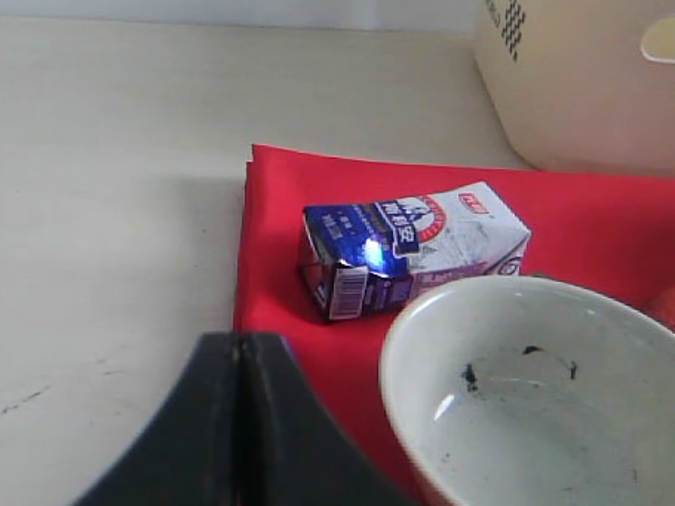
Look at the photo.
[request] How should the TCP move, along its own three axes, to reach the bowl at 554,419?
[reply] 131 mm right, then 126 mm down, then 155 mm forward
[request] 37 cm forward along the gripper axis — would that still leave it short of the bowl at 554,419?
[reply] no
